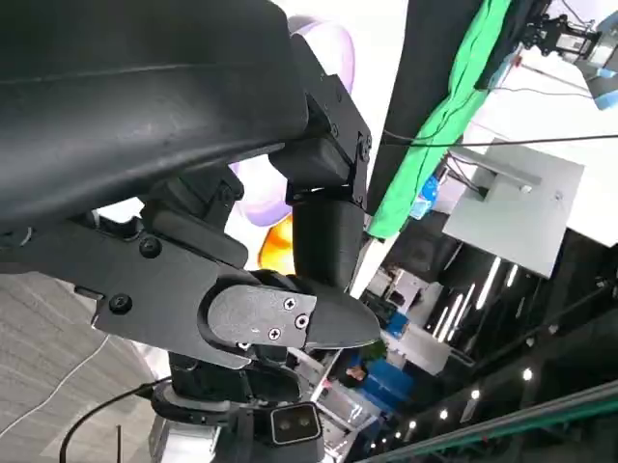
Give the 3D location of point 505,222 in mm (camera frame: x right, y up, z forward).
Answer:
(480, 27, 951)

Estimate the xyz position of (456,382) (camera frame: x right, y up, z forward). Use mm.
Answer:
(1618, -1712, 4306)

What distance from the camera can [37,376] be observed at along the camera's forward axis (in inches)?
44.46

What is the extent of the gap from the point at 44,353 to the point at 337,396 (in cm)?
408.3

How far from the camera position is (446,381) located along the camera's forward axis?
435.6 cm

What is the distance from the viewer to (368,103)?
576 mm

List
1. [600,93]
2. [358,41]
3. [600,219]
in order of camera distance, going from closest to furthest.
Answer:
[358,41], [600,93], [600,219]

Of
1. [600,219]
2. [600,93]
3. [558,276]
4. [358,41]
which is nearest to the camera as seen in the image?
[358,41]

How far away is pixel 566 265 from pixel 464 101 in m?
3.257

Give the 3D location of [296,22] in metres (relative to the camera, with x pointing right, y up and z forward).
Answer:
(-0.014, 0.174, 0.310)

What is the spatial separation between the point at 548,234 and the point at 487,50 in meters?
0.503

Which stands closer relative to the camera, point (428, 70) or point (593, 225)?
point (428, 70)

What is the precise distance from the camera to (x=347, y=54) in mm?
388

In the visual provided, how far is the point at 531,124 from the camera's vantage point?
4.486ft

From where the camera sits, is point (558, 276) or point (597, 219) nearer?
point (597, 219)

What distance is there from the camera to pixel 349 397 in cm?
463.3

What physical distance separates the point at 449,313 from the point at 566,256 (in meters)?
1.471

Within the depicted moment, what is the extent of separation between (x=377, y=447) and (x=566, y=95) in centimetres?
471.3

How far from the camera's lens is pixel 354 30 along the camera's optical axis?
1.365 feet

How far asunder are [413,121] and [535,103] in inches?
33.88

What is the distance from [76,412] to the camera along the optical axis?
1367 mm

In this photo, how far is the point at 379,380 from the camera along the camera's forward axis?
4515mm

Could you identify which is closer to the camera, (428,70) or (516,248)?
(428,70)
